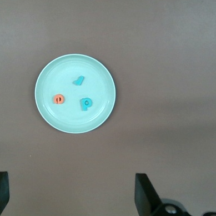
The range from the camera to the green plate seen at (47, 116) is 0.548m.
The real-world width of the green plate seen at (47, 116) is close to 0.200m.
